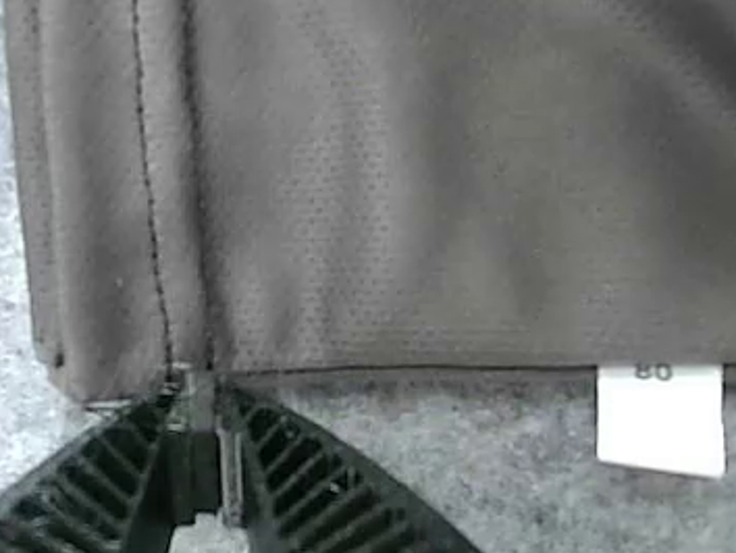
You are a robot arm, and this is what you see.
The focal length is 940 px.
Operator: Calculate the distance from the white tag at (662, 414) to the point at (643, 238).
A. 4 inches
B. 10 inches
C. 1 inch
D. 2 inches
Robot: C. 1 inch
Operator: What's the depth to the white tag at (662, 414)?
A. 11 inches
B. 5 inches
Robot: B. 5 inches
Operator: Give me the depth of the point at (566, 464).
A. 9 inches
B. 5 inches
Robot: B. 5 inches
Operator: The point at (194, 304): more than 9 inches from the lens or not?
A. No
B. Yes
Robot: A. No
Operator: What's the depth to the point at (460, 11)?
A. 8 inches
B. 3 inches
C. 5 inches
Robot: C. 5 inches
